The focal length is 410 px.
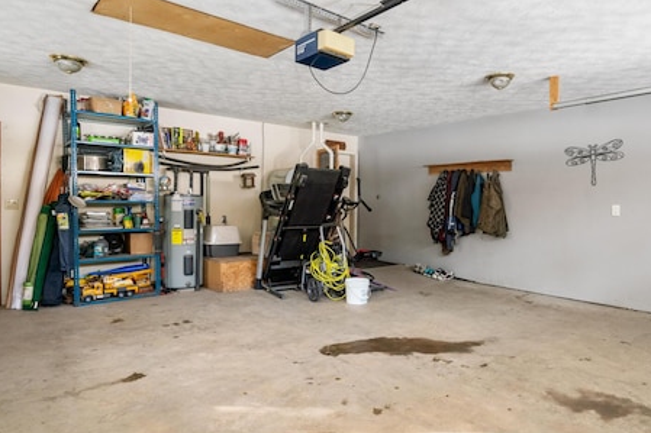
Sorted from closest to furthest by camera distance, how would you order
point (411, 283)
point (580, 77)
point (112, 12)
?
point (112, 12)
point (580, 77)
point (411, 283)

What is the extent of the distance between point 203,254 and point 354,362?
3.47m

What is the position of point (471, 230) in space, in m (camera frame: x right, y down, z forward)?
(2.19, 0.21, 5.92)

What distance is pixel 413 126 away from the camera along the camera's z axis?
685cm

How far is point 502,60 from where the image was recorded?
349 centimetres

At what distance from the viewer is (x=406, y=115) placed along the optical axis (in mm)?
5908

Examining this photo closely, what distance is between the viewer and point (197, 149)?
6.28m

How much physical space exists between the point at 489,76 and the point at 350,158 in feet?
14.3

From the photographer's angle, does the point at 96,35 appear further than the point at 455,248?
No

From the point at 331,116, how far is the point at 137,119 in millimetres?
2567

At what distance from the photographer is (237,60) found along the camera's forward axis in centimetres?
390

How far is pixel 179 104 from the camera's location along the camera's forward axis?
5887 mm

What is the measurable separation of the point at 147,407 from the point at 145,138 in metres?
3.77

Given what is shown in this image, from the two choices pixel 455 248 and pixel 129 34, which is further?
pixel 455 248

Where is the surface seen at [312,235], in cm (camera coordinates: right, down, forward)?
(-14, 24, 552)

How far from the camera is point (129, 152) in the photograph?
5.50m

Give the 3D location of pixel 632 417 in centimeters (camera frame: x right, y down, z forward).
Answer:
(177, 116, 221)

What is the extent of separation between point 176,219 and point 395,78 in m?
3.30

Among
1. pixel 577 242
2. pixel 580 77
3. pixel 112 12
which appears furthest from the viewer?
pixel 577 242

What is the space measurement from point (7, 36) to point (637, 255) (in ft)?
21.1

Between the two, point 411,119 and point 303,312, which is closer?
point 303,312

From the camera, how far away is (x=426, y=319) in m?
4.24

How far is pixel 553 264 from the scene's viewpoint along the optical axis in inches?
203
